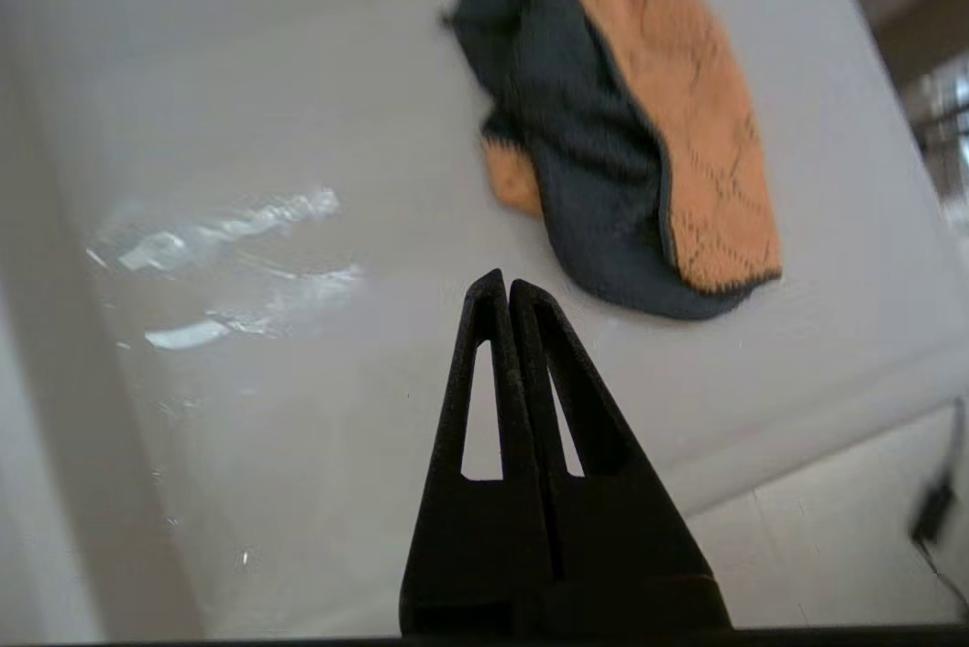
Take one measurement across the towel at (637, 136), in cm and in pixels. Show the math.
True span ≈ 12.2 cm
Endpoints: (489, 180), (752, 104)
Span in pixels = √((752 − 489)² + (180 − 104)²) = 274 px
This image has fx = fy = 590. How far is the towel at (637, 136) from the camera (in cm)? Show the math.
Distance from the camera = focal length × true span ÷ span in pixels = 590 × 12.2 ÷ 274 = 26.3 cm
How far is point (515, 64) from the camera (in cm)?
23.5
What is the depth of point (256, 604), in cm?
23.9
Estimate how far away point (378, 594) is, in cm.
24.2
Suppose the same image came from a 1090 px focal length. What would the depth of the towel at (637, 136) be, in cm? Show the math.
Distance from the camera = focal length × true span ÷ span in pixels = 1090 × 12.2 ÷ 274 = 48.5 cm
